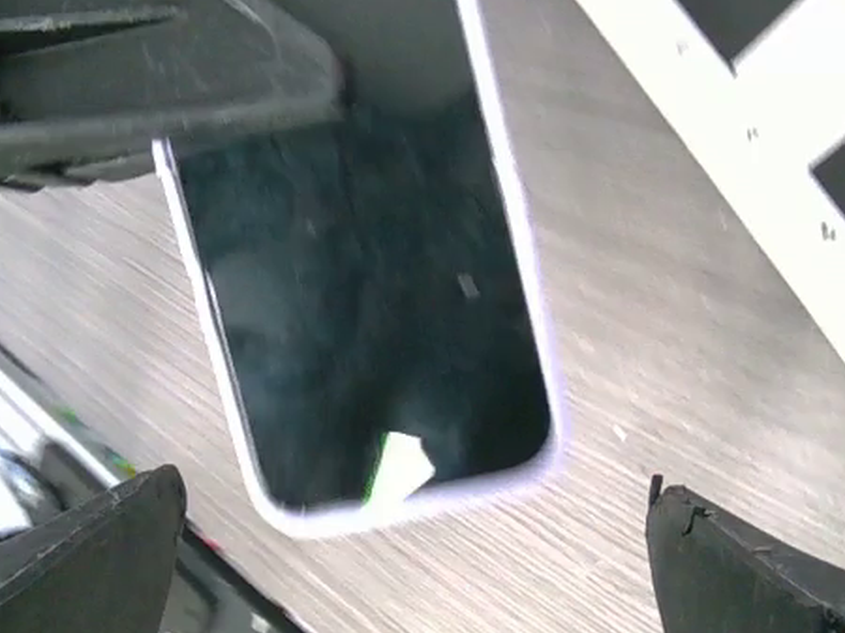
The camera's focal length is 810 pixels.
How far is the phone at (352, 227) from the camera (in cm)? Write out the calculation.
Actual size: about 7.9 cm
Endpoints: (189, 265), (522, 189)
Size in pixels = sqrt((522 - 189)^2 + (265 - 189)^2) = 342 px
Depth = focal length * actual size / size in pixels = 810 * 7.9 / 342 = 18.7 cm
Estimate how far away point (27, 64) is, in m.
0.170
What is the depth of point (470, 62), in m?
0.168
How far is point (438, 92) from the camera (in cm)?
17.3
